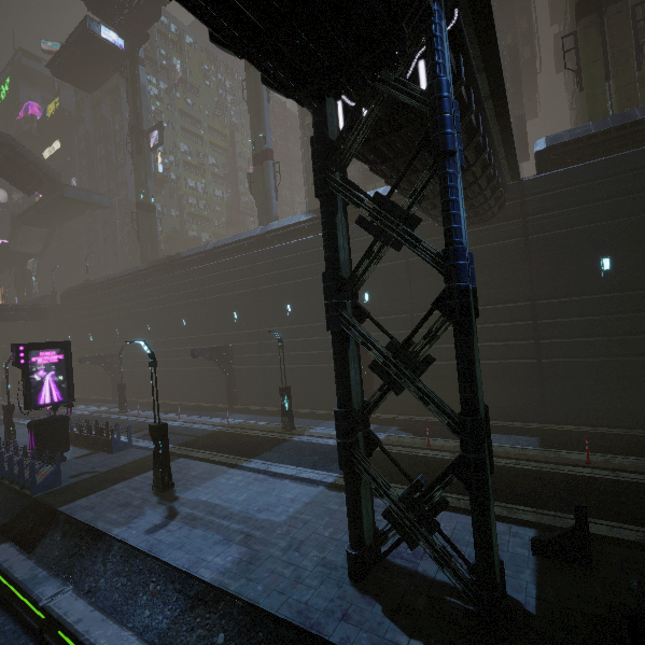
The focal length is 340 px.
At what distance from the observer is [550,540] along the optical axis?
756 centimetres

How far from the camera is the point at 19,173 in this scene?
41.2m

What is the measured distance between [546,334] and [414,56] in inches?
554

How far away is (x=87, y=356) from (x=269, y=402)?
21.9 m

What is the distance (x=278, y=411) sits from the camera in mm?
24240

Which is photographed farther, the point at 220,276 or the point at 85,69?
the point at 85,69

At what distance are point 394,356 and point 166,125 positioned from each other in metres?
63.5

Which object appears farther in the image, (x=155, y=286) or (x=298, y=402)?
(x=155, y=286)

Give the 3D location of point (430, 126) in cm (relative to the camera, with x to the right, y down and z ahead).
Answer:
(196, -357, 627)

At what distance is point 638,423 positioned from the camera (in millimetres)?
14944

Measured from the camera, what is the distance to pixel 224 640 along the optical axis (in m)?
6.96

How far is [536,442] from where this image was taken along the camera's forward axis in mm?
14453

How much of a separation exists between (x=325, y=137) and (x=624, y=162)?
1504 centimetres

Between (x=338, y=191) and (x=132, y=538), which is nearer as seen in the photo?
(x=338, y=191)

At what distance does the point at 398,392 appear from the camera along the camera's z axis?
6735mm

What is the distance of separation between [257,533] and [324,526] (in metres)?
1.85

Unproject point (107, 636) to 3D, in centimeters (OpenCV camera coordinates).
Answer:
(-436, 637, 698)

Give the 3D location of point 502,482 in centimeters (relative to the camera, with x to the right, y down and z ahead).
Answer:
(583, 520, 1120)

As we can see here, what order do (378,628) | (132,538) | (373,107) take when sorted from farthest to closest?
(132,538) > (373,107) > (378,628)

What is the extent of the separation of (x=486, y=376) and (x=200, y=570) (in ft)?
50.3

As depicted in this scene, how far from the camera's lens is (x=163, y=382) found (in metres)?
33.6

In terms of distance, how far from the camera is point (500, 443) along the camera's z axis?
14.7m

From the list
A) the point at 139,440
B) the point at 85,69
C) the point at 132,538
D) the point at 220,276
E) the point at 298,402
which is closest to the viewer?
the point at 132,538
